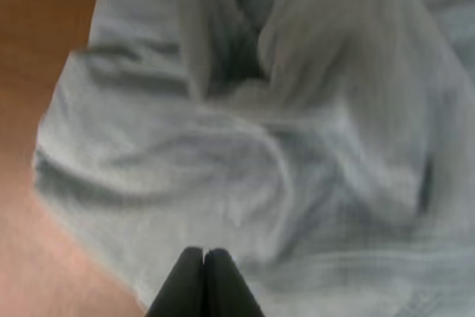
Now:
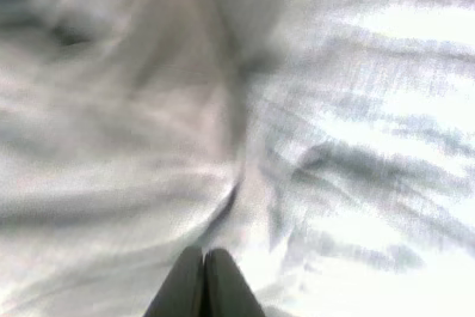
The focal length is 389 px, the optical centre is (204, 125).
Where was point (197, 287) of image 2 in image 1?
on the gripper
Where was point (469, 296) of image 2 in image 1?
out of view
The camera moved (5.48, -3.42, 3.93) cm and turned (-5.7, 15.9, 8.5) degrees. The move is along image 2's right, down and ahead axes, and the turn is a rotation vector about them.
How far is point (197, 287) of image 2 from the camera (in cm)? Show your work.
Match in image 1: it moves with the camera, so can't triangulate
Depth ≈ 7.4 cm
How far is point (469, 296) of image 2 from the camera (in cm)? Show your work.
Match in image 1: out of view, so can't triangulate
Depth ≈ 12.0 cm
